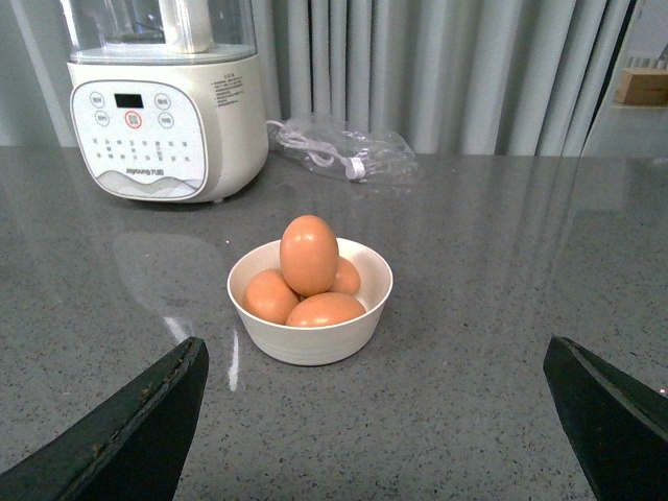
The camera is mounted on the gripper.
> Which sits in front relative to the camera, the round white bowl seen at (314, 338) or the spot at (587, 292)?
The round white bowl seen at (314, 338).
> Guess how far the top egg seen at (310, 254) is from the lens. Roughly is fine.
Around 28 centimetres.
> How much distance separates the camera from the spot at (270, 52)? Roughly is fine.
Around 64 centimetres.
